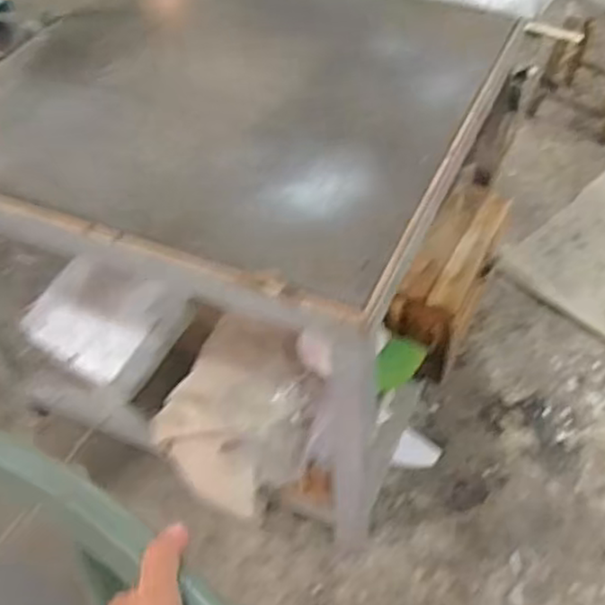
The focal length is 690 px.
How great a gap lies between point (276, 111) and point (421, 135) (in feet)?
0.792

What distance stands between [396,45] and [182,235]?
601 millimetres

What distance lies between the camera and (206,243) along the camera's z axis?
2.835 ft

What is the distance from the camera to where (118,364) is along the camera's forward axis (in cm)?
138.8

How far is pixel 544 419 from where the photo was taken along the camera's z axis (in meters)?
1.537

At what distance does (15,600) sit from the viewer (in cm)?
121.1

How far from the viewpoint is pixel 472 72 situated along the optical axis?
1227 millimetres

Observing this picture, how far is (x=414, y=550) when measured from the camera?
135.8 centimetres

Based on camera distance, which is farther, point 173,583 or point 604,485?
point 604,485

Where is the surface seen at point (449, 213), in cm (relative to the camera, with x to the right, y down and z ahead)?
(29.9, -18.1, 140.5)

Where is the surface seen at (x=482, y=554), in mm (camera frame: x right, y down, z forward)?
(348, 486, 1324)

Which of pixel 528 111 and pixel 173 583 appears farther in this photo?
pixel 528 111

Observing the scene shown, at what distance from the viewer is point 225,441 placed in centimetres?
124.0

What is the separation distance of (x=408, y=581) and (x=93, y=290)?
834 mm

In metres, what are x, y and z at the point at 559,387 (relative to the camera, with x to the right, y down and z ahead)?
(0.599, 0.199, 1.595)

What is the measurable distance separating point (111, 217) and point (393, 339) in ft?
1.842

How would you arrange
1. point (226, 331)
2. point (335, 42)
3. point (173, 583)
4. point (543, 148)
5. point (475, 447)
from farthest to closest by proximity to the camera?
point (543, 148), point (475, 447), point (226, 331), point (335, 42), point (173, 583)

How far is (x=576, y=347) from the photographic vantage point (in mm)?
1661

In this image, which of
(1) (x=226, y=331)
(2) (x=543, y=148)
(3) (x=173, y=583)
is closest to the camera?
(3) (x=173, y=583)

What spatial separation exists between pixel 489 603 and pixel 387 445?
340 millimetres

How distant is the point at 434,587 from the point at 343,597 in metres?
0.174

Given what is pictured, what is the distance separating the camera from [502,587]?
1.284 metres

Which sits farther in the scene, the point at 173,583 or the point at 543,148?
the point at 543,148
